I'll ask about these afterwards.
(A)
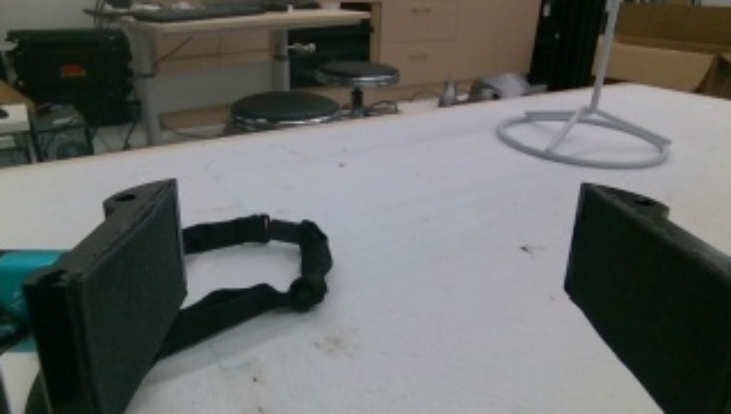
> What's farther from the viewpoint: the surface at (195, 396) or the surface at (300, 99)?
the surface at (300, 99)
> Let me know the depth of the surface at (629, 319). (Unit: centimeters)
8.7 cm
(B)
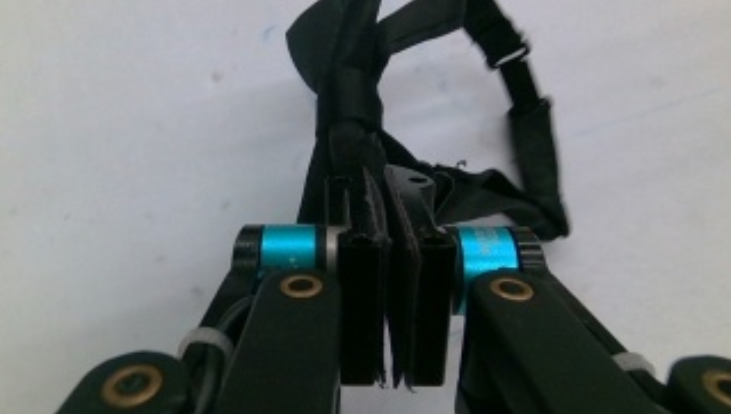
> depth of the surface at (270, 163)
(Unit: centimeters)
17.6 cm
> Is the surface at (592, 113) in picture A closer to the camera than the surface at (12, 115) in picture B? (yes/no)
no
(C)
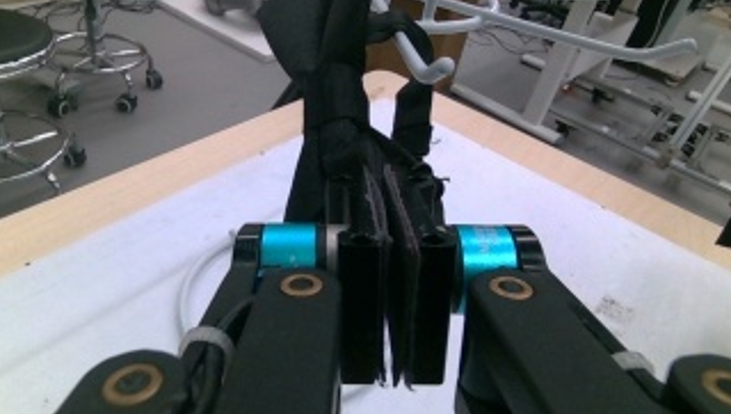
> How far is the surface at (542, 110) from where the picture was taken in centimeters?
203.3 cm
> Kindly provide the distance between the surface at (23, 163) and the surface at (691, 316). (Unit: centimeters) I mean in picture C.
134.2 cm
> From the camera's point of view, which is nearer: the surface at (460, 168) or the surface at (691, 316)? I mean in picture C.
the surface at (691, 316)
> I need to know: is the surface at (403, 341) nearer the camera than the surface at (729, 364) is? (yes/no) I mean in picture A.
no
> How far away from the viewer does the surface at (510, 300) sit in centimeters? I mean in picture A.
22.9 cm
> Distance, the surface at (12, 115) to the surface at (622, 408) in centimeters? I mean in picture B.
20.5 cm
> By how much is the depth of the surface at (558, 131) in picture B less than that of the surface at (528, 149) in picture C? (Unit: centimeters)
37.3 cm
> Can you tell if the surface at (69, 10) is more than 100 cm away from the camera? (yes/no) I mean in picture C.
yes
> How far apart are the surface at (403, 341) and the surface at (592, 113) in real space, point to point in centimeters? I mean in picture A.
39.1 cm
